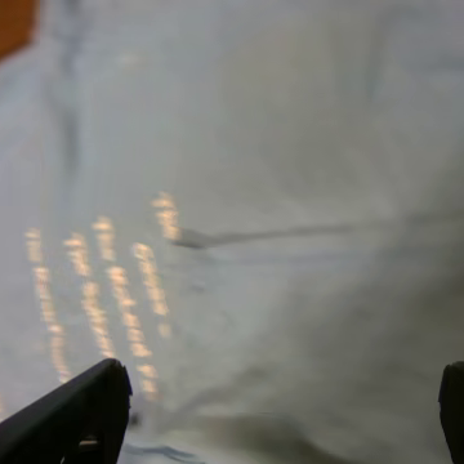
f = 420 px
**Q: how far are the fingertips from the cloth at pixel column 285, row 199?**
Approximately 97 mm

